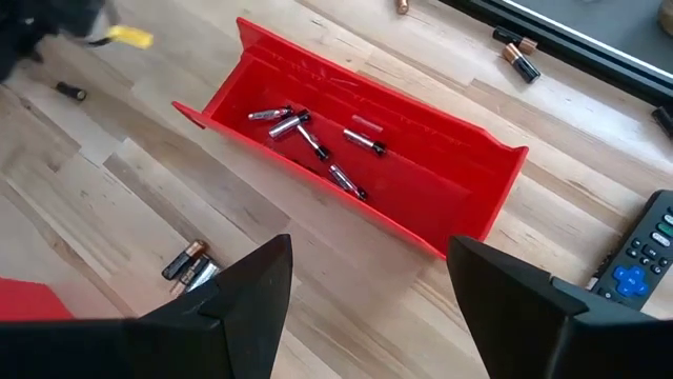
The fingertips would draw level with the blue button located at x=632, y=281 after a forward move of 15.0 cm.
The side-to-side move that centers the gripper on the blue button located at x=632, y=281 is 23.8 cm to the right.
